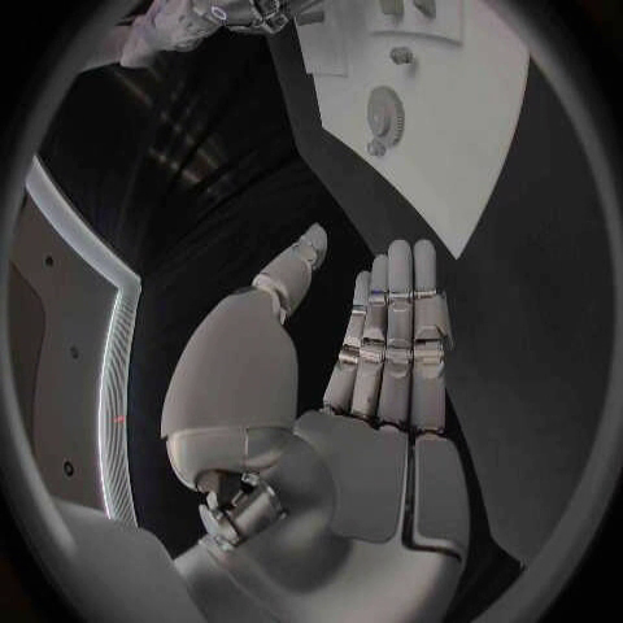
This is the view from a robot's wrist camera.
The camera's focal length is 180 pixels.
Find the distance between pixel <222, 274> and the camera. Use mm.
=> Approximately 1316 millimeters
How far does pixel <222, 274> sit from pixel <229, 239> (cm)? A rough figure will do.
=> Approximately 37 centimeters
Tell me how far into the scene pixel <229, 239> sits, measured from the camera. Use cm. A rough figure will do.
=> Approximately 151 centimeters
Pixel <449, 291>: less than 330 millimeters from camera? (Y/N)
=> Y
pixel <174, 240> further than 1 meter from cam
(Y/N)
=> Y
